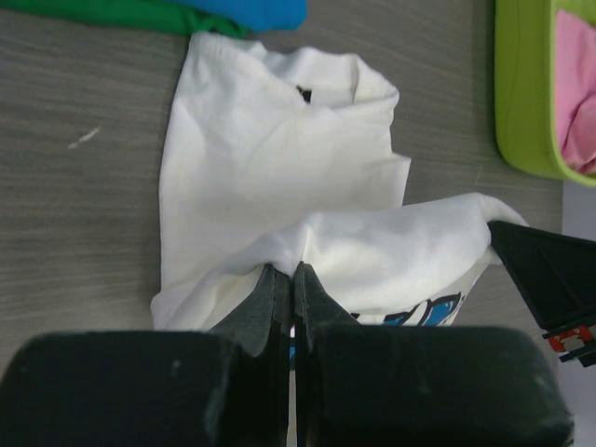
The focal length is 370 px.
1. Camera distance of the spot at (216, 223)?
28.1 cm
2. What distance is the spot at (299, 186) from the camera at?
32.1 cm
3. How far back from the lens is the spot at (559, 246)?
22.8 cm
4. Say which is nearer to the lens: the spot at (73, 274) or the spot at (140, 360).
the spot at (140, 360)
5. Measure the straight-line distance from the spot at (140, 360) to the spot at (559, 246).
26.4 cm
